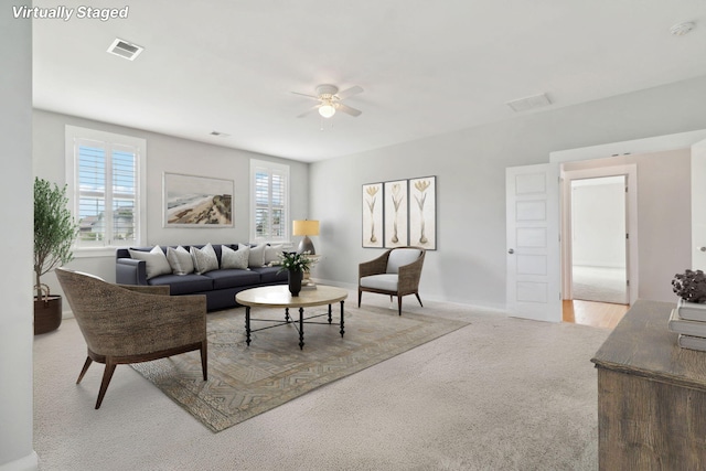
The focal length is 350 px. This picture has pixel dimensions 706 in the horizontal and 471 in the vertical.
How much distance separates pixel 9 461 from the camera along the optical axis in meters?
1.58

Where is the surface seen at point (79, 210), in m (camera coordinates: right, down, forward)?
(-3.71, -0.34, 4.72)

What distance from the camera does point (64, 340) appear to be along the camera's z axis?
143 inches

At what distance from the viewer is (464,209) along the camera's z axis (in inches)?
211

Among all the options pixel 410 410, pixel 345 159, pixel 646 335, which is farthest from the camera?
pixel 345 159

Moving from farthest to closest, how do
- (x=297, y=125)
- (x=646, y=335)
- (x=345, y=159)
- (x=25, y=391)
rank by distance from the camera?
(x=345, y=159) > (x=297, y=125) > (x=25, y=391) > (x=646, y=335)

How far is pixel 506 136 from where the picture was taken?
4895 millimetres

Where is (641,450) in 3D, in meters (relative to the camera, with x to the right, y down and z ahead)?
(0.89, 0.66, 1.07)

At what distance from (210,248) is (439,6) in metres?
4.48

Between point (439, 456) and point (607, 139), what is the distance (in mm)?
4107

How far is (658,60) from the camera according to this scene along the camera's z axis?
126 inches

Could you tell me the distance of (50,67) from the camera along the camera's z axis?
3.31 meters

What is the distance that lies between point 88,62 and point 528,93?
14.7 ft

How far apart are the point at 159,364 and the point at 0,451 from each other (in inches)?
55.3

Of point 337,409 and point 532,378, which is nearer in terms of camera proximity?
point 337,409

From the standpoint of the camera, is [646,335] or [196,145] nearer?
[646,335]

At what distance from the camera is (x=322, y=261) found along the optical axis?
759 centimetres

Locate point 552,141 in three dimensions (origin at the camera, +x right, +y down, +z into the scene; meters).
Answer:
(2.58, -1.21, 4.50)

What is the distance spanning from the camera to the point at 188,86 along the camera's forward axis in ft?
12.2

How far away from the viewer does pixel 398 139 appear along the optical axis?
232 inches

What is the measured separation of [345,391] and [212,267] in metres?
3.52

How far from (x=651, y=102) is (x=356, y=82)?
10.6ft

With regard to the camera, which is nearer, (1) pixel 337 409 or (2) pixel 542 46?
(1) pixel 337 409
